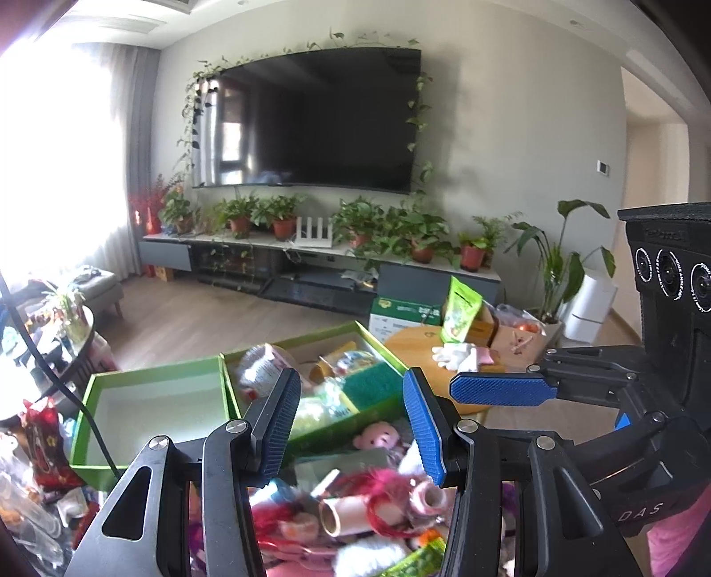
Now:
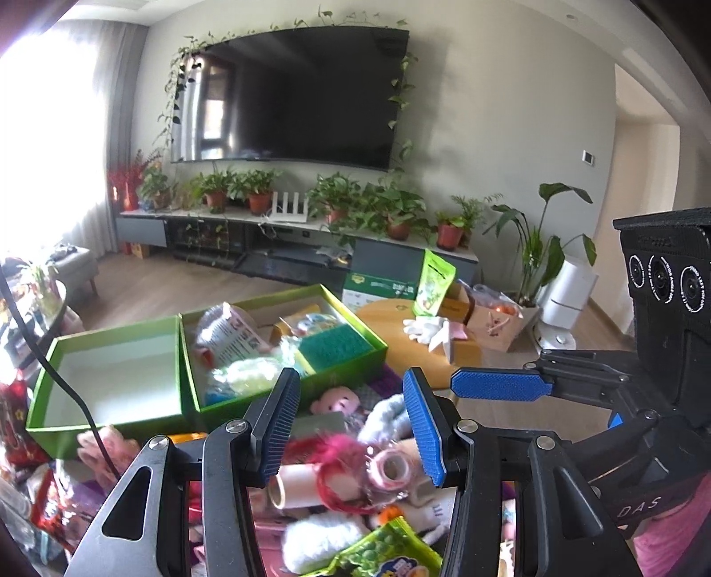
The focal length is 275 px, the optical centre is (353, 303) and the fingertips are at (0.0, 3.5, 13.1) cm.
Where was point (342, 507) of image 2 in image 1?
[389, 532]
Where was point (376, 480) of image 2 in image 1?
[418, 508]
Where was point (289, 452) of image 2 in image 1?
[338, 485]
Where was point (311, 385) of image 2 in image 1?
[354, 422]
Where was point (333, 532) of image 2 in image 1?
[380, 553]
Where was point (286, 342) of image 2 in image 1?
[330, 383]
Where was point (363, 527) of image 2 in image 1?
[406, 548]
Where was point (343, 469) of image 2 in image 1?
[389, 499]
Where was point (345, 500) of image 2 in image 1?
[390, 525]
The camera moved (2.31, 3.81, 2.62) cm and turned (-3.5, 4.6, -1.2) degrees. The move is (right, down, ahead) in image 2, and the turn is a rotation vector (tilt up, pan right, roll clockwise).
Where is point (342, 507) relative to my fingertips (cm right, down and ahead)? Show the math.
Same point in image 1: (389, 532)
Lens distortion: too large to triangulate
Estimated depth ~ 17.5 cm
Right of the camera ~ -0.9 cm
Down from the camera ~ 16.3 cm
Offset = (right, down, depth) - fingertips = (-0.9, 16.3, 17.5) - (0.0, 3.5, 13.1) = (-0.9, 12.8, 4.4) cm
Between the fingers? no
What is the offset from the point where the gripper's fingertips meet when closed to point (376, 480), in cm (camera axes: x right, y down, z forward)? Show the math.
Same point in image 1: (418, 508)
Lens distortion: too large to triangulate
Estimated depth ~ 21.0 cm
Right of the camera ~ 2.0 cm
Down from the camera ~ 16.0 cm
Offset = (right, down, depth) - fingertips = (2.0, 16.0, 21.0) - (0.0, 3.5, 13.1) = (2.0, 12.5, 7.9) cm
Between the fingers? no
